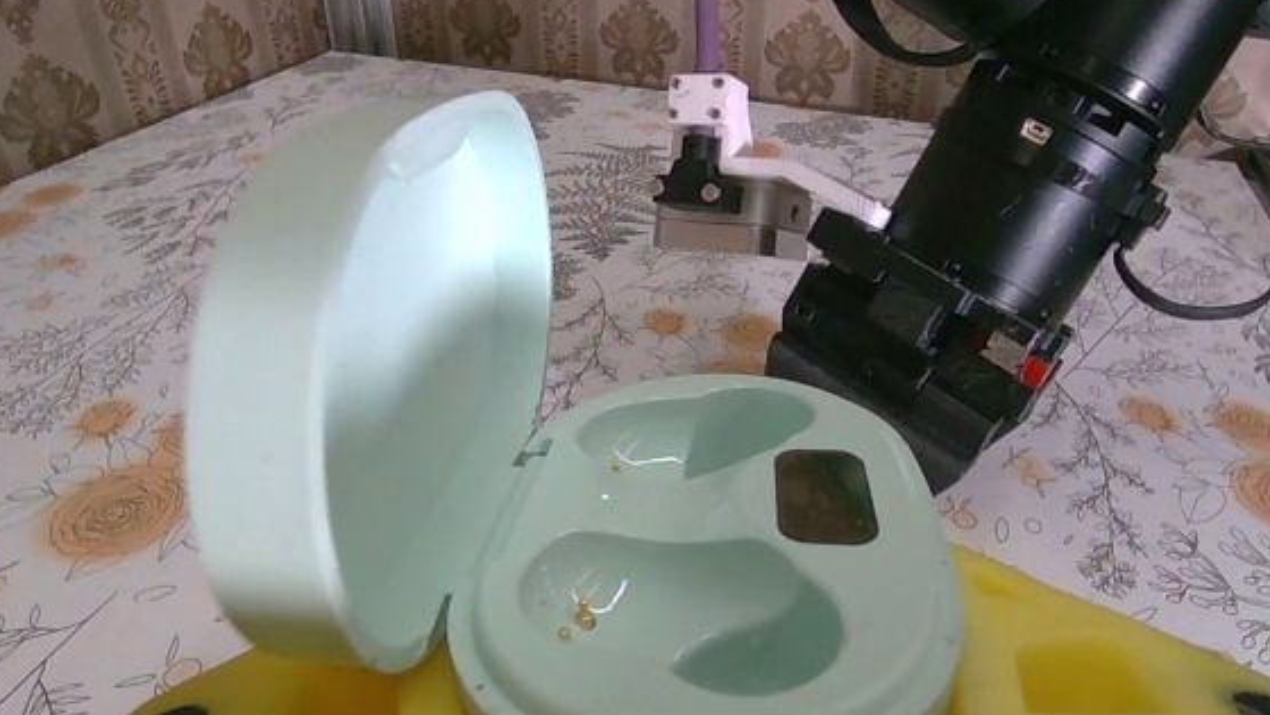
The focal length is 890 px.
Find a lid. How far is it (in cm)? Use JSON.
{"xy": [370, 339], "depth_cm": 7.6}
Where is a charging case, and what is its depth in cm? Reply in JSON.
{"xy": [688, 584], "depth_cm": 7.1}
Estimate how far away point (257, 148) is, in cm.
56.1
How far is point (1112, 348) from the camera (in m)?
0.389
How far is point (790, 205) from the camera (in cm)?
26.9
